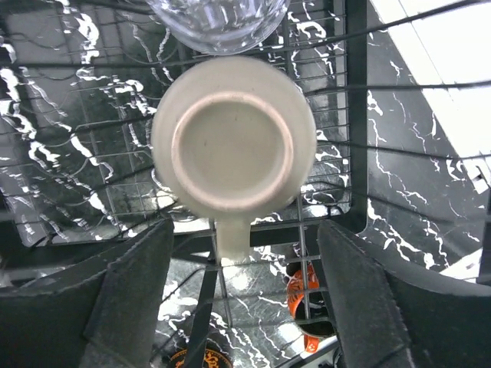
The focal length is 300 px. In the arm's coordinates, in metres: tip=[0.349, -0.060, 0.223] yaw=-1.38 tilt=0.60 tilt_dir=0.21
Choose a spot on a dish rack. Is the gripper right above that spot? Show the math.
Dish rack: pixel (89, 70)
Going straight down, the gripper lands at: (245, 226)
Offset right in the image ≈ -0.176 m
Offset up in the image ≈ 0.097 m
Image right, in the arm's axes = (cos(yaw), sin(yaw)) = (cos(-1.38), sin(-1.38)) = (0.190, -0.982)
Image up, in the arm's axes = (-sin(yaw), cos(yaw)) = (0.982, 0.190)
Move = offset right × image right + offset up × image up = -0.176 × (0.190, -0.982) + 0.097 × (0.982, 0.190) = (0.062, 0.191) m
Goal = tip + move = (0.349, -0.060) + (0.062, 0.191) = (0.411, 0.131) m
Distance to move = √(0.062² + 0.191²) = 0.201 m
Lined up (within 0.02 m)? 0.201 ≥ 0.02, so no
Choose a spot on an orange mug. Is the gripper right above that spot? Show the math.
Orange mug: pixel (314, 331)
Going straight down, the gripper lands at: (245, 226)
Offset right in the image ≈ 0.077 m
Offset up in the image ≈ -0.210 m
Image right, in the arm's axes = (cos(yaw), sin(yaw)) = (cos(-1.38), sin(-1.38)) = (0.190, -0.982)
Image up, in the arm's axes = (-sin(yaw), cos(yaw)) = (0.982, 0.190)
Move = offset right × image right + offset up × image up = 0.077 × (0.190, -0.982) + (-0.210) × (0.982, 0.190) = (-0.192, -0.116) m
Goal = tip + move = (0.349, -0.060) + (-0.192, -0.116) = (0.157, -0.176) m
Distance to move = √((-0.192)² + (-0.116)²) = 0.224 m
Lined up (within 0.02 m)? 0.224 ≥ 0.02, so no
